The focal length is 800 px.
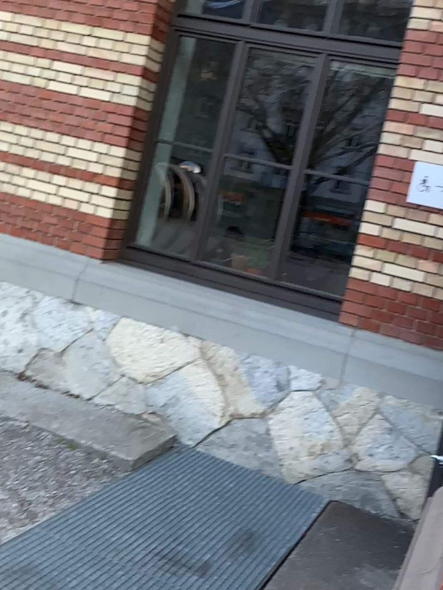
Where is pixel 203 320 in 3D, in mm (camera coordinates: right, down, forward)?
(-111, 156, 5006)

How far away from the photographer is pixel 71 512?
3.89 m

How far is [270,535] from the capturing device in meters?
4.09

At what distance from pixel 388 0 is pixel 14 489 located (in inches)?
137

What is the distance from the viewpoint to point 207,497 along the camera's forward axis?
14.4ft

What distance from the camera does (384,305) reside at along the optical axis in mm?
4816

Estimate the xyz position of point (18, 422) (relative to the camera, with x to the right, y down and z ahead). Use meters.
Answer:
(-1.17, 0.73, 4.75)

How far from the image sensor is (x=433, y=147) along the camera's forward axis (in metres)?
4.67

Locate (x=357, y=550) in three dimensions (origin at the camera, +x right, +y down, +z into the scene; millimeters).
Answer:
(668, 1240, 4033)

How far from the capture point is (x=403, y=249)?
4.76 m

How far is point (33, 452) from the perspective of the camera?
4.43 metres

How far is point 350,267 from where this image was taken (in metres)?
4.87

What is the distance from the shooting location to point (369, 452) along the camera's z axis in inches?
190
